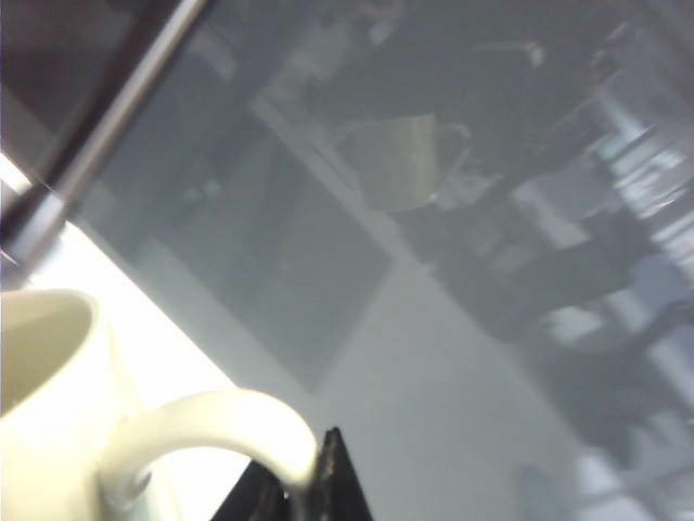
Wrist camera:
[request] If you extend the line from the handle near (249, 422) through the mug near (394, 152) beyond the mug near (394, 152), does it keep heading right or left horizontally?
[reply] right
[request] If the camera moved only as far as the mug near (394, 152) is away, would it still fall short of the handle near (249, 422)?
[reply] no
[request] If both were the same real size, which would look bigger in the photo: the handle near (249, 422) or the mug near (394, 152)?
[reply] the handle
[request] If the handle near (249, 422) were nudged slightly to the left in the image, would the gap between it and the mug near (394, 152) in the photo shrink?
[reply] no
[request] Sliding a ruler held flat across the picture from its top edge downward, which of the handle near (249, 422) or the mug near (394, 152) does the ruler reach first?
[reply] the mug
